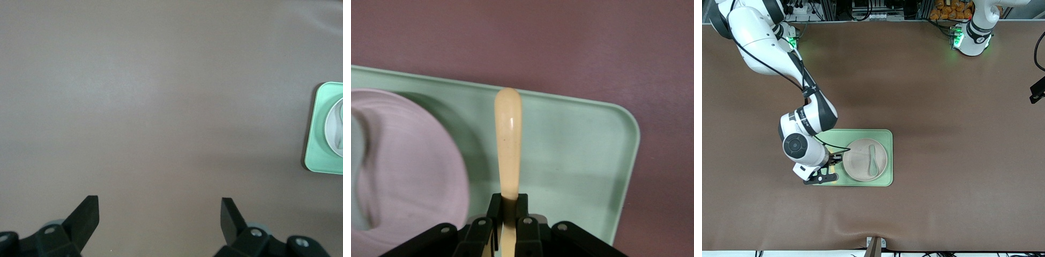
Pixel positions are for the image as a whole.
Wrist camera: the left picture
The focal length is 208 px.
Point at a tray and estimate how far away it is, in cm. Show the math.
Location: (316, 139)
Edges: (323, 83), (323, 172)
Span in the image = 172 - 83 = 89 px
Physical span ≈ 26.3 cm
Distance = focal length · physical span / span in the image = 208 · 26.3 / 89 = 61.5 cm
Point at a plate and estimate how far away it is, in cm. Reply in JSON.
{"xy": [335, 133], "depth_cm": 59.6}
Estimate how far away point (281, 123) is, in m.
0.61
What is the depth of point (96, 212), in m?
0.15
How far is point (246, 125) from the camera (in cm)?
61.5
